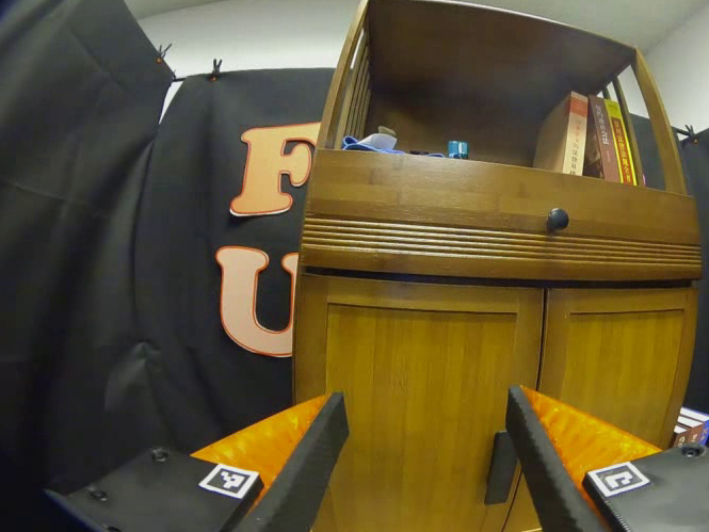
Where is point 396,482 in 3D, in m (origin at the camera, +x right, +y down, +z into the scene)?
(0.033, 0.308, 0.345)

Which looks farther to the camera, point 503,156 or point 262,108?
point 262,108

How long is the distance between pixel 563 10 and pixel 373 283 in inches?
92.38

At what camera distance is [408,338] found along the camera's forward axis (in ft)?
1.16

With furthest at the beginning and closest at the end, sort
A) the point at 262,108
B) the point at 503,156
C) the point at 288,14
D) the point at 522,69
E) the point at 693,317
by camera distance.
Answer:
the point at 288,14 → the point at 262,108 → the point at 503,156 → the point at 522,69 → the point at 693,317

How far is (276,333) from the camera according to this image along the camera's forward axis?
0.86 m

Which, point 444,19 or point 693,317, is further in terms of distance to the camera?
point 444,19

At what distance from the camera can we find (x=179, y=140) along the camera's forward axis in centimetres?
88.6

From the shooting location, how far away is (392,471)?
1.135 feet

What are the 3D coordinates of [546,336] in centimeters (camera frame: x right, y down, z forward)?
(21.5, 9.7, 33.9)

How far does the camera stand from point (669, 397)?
11.96 inches

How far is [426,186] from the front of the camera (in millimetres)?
358

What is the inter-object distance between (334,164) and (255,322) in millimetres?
631

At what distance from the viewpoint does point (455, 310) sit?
350 millimetres

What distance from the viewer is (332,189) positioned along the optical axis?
1.207 ft

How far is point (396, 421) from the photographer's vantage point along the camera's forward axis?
350 mm

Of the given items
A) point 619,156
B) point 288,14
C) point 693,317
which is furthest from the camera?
point 288,14

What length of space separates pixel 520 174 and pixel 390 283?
0.21 m

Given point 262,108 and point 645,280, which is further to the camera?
point 262,108

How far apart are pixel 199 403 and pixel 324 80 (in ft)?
3.94

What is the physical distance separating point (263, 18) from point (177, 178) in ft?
3.56

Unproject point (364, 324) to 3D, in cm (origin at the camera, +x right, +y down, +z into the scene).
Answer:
(0.9, 7.1, 35.7)

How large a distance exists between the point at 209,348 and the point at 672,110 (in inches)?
94.18
